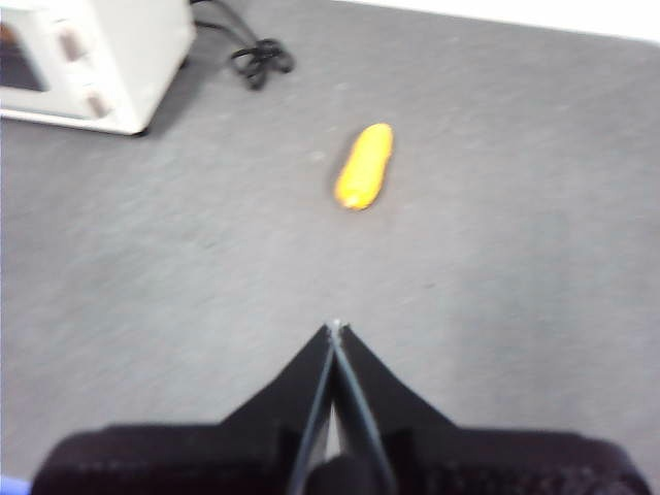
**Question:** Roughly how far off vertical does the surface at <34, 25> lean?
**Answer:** ~0 deg

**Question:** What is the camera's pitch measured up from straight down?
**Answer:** ~33 deg

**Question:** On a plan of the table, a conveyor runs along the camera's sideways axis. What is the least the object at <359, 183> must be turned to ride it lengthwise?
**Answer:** ~68 deg

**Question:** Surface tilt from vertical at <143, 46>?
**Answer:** ~2 deg

